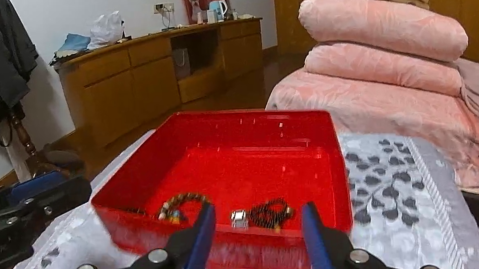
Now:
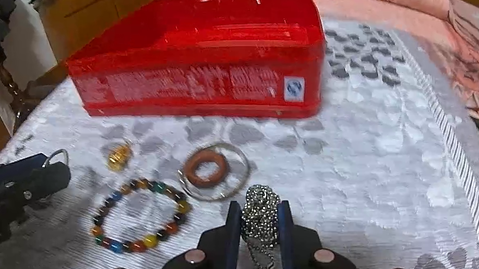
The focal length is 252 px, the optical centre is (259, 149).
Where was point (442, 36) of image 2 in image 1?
[456, 120]
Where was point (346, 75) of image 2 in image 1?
[368, 218]
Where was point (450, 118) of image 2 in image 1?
[463, 252]
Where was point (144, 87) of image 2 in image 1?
hidden
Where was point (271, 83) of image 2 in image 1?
[299, 259]
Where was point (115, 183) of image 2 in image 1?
out of view
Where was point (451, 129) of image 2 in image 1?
[462, 265]
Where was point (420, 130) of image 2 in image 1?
out of view
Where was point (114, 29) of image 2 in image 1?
[137, 156]
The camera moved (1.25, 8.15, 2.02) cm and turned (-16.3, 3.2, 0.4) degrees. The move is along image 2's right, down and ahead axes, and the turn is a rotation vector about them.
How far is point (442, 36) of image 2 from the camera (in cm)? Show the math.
Same point in image 1: (456, 120)
Lens distortion: too large to triangulate
Depth ~ 54.9 cm
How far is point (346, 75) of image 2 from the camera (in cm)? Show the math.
Same point in image 1: (368, 218)
Lens distortion: too large to triangulate
Depth ~ 25.3 cm
